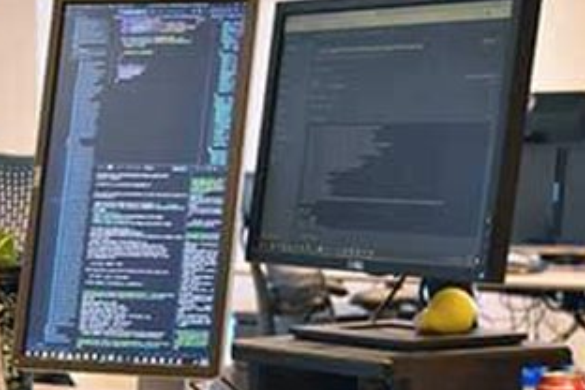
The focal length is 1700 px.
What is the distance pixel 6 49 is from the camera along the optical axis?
16.7 feet

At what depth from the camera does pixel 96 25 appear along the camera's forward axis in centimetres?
208

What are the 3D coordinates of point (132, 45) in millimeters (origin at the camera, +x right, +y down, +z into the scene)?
(-194, -180, 2054)

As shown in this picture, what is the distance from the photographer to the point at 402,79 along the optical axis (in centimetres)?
194

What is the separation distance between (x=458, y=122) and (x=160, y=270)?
0.38 metres

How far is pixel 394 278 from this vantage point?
6.43ft

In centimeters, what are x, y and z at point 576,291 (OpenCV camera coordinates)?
(84, 29, 510)

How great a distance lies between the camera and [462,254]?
72.8 inches

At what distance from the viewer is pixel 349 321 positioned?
2155 mm

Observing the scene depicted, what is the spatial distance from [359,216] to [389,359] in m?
0.23

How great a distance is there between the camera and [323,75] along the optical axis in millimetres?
2032

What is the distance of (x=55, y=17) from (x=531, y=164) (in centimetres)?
348

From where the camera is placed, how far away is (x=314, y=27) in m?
2.05

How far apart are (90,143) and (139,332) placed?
0.25 m

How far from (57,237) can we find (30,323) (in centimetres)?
11

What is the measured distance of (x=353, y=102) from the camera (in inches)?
78.5

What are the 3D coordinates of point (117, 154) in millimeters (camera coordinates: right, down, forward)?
(-210, -49, 2032)

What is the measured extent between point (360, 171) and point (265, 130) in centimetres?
16
